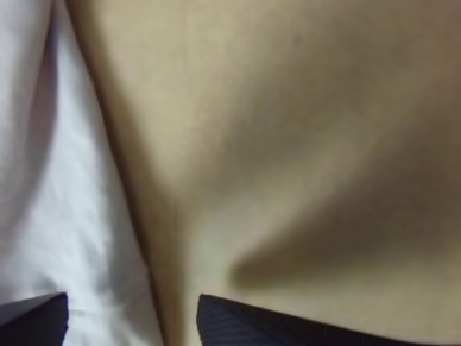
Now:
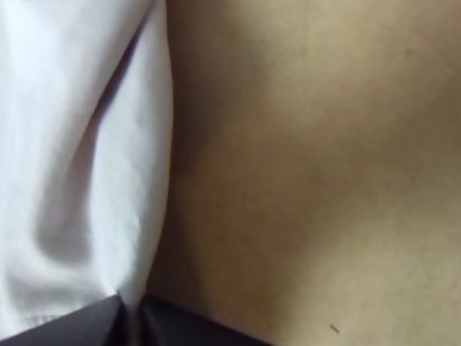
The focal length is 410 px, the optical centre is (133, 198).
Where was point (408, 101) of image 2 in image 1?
[299, 95]
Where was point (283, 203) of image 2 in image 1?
[175, 206]
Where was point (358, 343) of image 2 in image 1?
hidden
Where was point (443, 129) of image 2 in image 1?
[343, 122]
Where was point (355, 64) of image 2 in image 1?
[238, 59]
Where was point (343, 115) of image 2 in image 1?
[228, 115]
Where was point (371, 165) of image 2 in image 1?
[261, 166]
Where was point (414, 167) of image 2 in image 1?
[309, 165]
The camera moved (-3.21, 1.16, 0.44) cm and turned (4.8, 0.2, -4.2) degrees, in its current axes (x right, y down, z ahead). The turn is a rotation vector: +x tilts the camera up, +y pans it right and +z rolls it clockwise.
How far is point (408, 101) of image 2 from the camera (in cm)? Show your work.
Same point in image 1: (299, 95)
Lens distortion: too large to triangulate
Depth by eye ≈ 8.9 cm
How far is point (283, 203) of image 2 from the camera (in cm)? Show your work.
Same point in image 1: (175, 206)
Lens distortion: too large to triangulate
Depth by eye ≈ 11.3 cm
